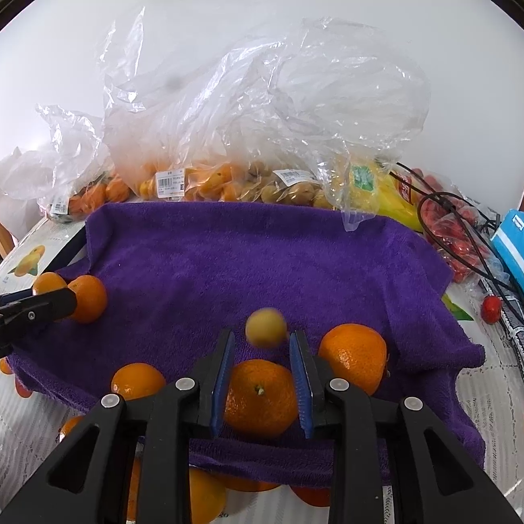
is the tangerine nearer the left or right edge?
Right
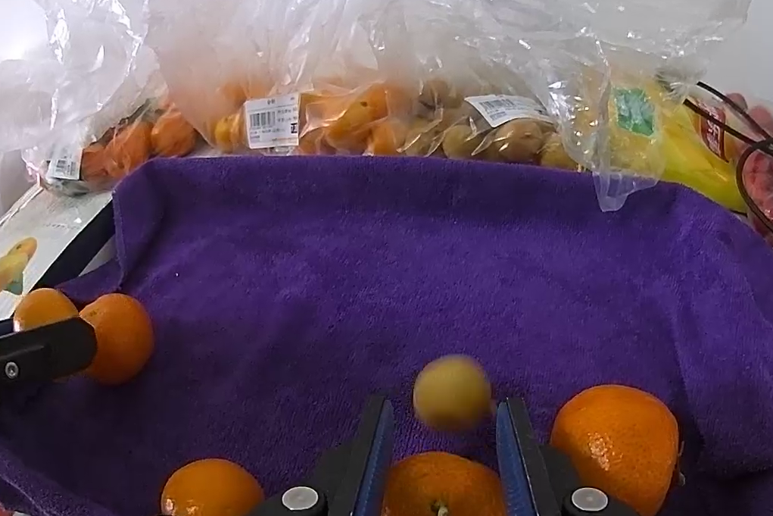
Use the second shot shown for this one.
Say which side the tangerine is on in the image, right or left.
Right
